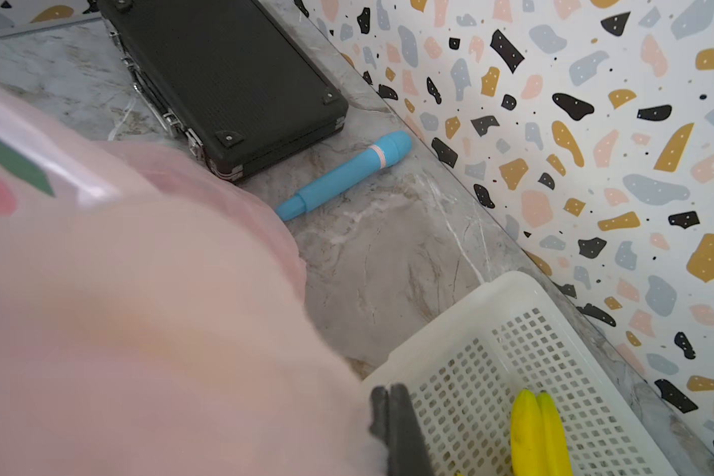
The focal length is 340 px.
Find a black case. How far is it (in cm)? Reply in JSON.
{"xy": [228, 68], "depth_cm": 45.9}
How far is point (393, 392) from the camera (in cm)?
9.0
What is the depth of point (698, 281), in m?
0.418
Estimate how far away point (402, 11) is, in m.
0.520
